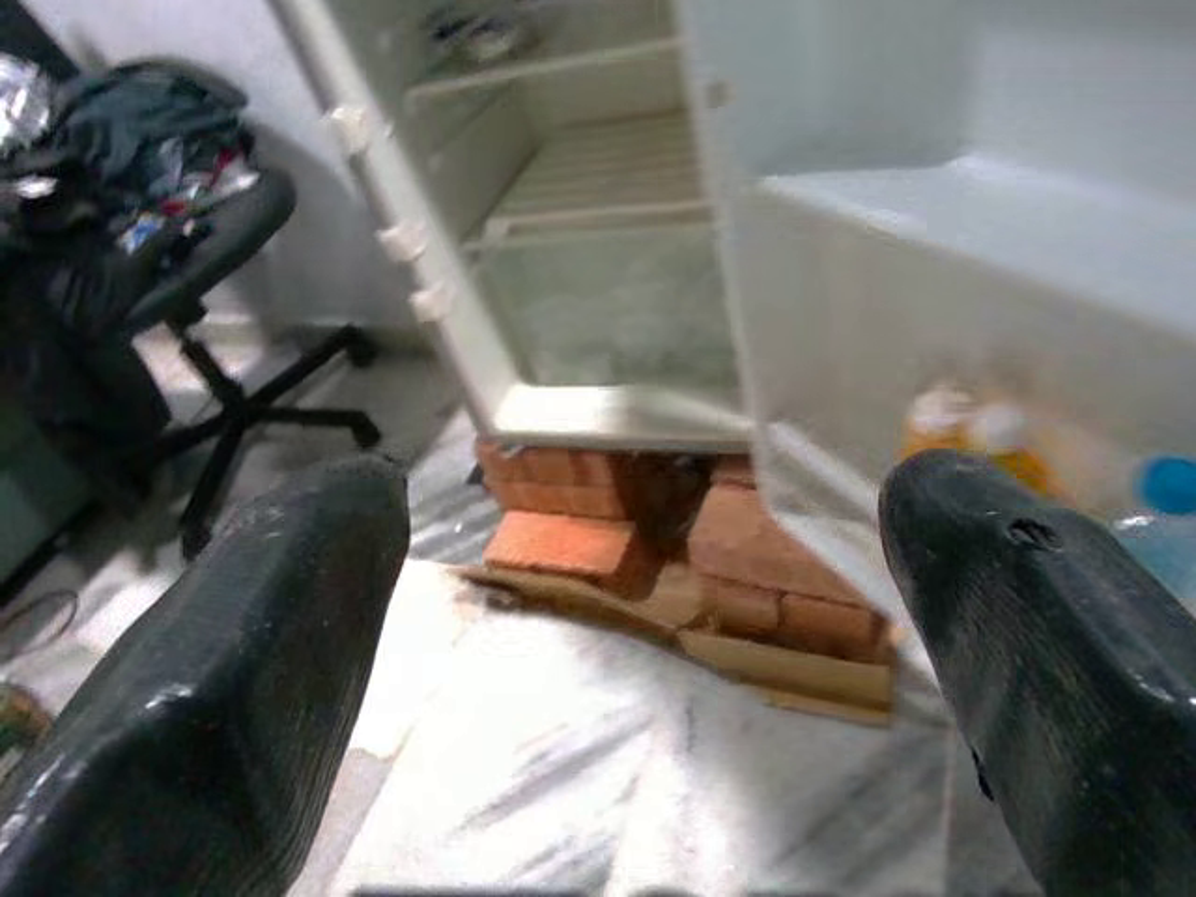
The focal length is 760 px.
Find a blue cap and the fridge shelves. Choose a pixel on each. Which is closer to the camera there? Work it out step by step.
Blue cap: at (1167, 484), depth ≈ 35.5 cm
Fridge shelves: at (600, 178), depth ≈ 86.6 cm
Compare the depths: 35.5 < 86.6
Closer to the camera: blue cap
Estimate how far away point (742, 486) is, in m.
0.887
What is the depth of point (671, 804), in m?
0.849
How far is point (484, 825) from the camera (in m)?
0.882
